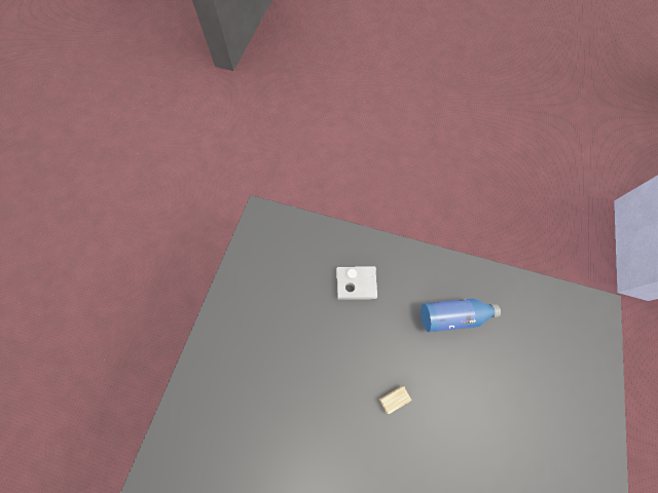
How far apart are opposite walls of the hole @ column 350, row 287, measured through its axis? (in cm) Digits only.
2.3
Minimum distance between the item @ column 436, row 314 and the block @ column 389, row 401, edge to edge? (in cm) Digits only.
12.7
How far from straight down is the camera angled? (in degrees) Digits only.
21
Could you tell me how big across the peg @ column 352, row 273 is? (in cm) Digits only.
2.2
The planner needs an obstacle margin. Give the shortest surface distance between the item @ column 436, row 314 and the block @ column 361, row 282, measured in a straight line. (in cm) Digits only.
10.3
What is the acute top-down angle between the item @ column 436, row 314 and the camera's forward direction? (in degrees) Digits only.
81
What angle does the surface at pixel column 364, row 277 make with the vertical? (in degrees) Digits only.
90
